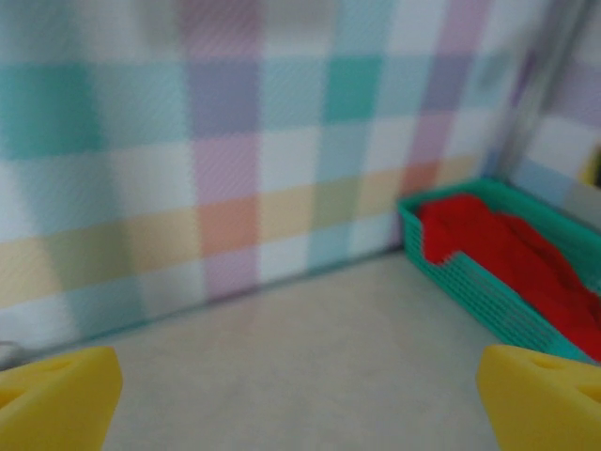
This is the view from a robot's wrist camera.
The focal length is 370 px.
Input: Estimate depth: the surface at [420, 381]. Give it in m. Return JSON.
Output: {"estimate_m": 0.474}
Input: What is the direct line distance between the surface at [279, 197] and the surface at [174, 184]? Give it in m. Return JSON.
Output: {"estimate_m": 0.149}
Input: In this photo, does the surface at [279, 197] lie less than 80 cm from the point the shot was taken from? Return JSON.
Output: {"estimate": true}
